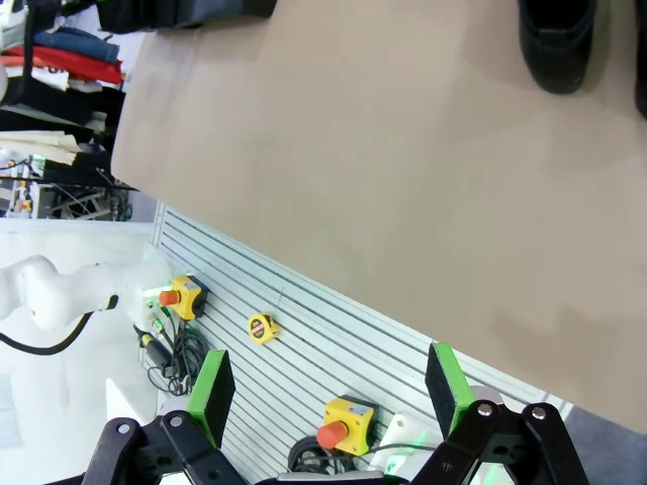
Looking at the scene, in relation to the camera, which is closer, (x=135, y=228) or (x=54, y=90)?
(x=54, y=90)

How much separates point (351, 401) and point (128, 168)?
0.73 metres

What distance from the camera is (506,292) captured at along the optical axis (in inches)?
13.24

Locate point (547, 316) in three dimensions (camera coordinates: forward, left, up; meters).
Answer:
(0.311, -0.220, -0.067)

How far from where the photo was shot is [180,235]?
907 mm

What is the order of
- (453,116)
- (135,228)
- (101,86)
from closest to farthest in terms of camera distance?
(453,116) → (101,86) → (135,228)

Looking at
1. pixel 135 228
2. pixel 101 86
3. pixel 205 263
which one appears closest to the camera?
pixel 205 263

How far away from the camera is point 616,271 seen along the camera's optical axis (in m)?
0.27

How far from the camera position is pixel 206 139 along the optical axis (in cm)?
61.2

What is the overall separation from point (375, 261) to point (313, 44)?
12.52 inches

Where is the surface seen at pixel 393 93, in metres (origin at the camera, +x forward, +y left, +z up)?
(0.404, -0.084, 0.184)

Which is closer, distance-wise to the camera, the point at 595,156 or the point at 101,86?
the point at 595,156

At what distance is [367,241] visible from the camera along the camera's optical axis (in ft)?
1.41

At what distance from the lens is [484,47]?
0.34m

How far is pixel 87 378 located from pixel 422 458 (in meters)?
2.09

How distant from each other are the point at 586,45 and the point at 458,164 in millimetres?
186

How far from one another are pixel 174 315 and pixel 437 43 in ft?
2.68

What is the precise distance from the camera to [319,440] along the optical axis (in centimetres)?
51.5

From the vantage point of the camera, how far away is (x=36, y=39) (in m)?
1.05

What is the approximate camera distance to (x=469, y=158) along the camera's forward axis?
35.6cm

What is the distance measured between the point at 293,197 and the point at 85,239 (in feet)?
5.83

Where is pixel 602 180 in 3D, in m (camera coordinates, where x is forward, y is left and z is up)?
(0.275, -0.266, 0.065)
